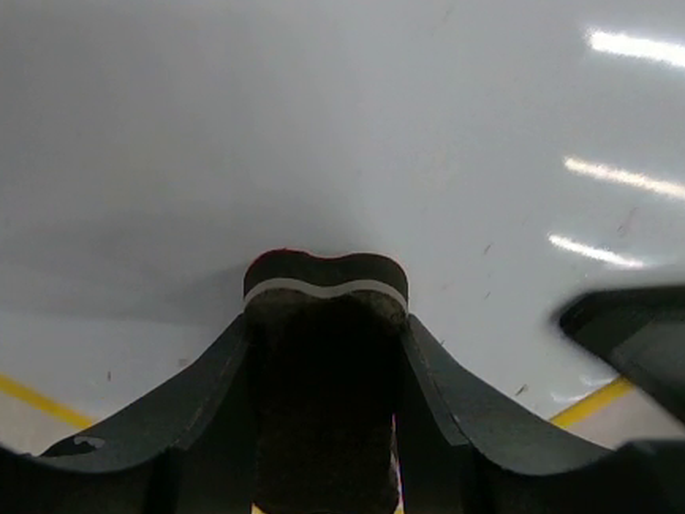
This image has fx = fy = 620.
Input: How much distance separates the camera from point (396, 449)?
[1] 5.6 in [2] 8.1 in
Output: 1
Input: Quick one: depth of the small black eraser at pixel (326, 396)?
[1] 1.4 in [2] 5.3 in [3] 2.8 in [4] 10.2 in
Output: 2
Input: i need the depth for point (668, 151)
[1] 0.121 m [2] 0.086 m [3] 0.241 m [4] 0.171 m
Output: 1
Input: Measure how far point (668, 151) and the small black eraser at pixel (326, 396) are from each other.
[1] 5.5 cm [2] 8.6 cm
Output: 2
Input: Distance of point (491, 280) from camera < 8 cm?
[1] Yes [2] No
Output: 2
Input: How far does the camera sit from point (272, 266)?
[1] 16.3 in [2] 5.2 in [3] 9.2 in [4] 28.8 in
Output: 2
